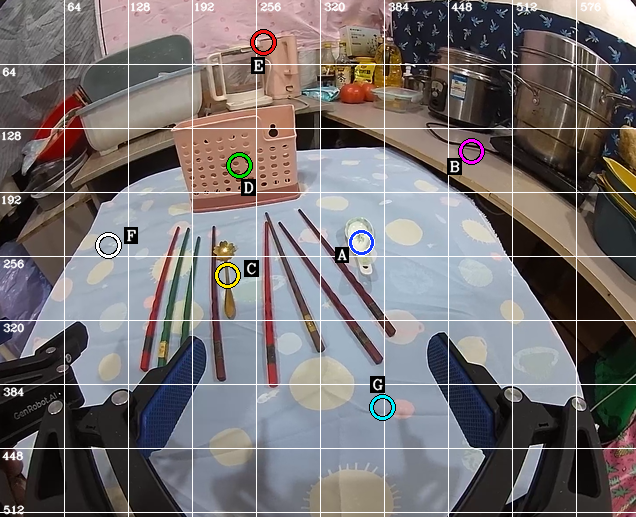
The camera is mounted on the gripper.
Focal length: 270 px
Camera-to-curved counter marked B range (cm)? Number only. 54.4
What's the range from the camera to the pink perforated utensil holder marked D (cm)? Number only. 37.9
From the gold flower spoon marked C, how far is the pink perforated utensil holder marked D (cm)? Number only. 17.3
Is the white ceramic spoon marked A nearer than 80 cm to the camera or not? Yep
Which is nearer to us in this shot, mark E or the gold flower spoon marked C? gold flower spoon marked C
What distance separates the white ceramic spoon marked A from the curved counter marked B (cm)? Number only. 43.8
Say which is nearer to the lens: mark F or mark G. mark G
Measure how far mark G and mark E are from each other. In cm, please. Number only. 102.8
